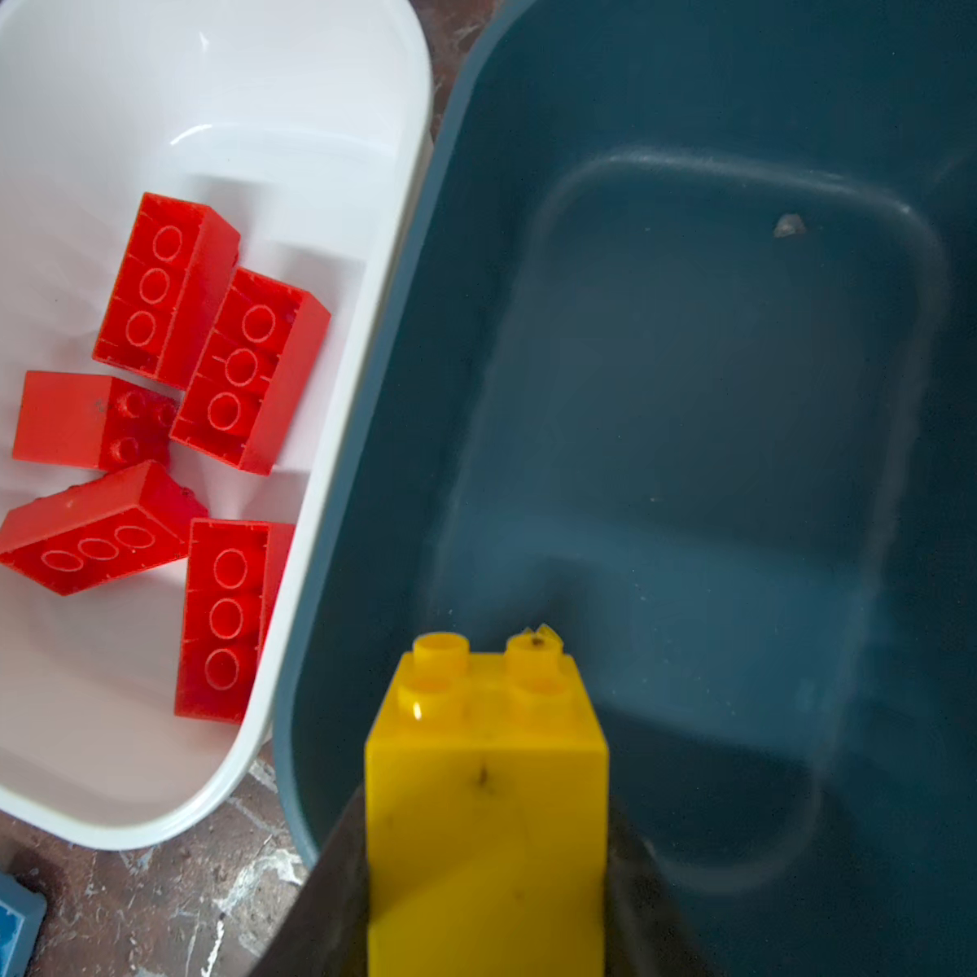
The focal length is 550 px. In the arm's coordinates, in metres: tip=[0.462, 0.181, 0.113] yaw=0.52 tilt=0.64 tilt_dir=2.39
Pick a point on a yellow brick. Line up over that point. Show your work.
Yellow brick: at (487, 812)
Spot straight below the gripper: (471, 806)
Error right in the image: about 0.007 m
Error up in the image: about 0.008 m
Image right, in the arm's axes = (cos(yaw), sin(yaw)) = (cos(0.52), sin(0.52)) = (0.868, 0.497)
Image up, in the arm's axes = (-sin(yaw), cos(yaw)) = (-0.497, 0.868)
Move = error right * image right + error up * image up = 0.007 * (0.868, 0.497) + 0.008 * (-0.497, 0.868) = (0.002, 0.010) m
Target = tip + move = (0.462, 0.181) + (0.002, 0.010) = (0.464, 0.191) m
Distance to move = sqrt(0.002^2 + 0.010^2) = 0.010 m
Lined up before moving (within 0.02 m)? 0.010 < 0.02, so yes
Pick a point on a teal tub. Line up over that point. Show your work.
Teal tub: at (731, 424)
Spot straight below the gripper: (471, 806)
Error right in the image: about 0.068 m
Error up in the image: about 0.083 m
Image right, in the arm's axes = (cos(yaw), sin(yaw)) = (cos(0.52), sin(0.52)) = (0.868, 0.497)
Image up, in the arm's axes = (-sin(yaw), cos(yaw)) = (-0.497, 0.868)
Move = error right * image right + error up * image up = 0.068 * (0.868, 0.497) + 0.083 * (-0.497, 0.868) = (0.018, 0.106) m
Target = tip + move = (0.462, 0.181) + (0.018, 0.106) = (0.480, 0.287) m
Distance to move = sqrt(0.018^2 + 0.106^2) = 0.108 m
Lined up before moving (within 0.02 m)? 0.108 >= 0.02, so no
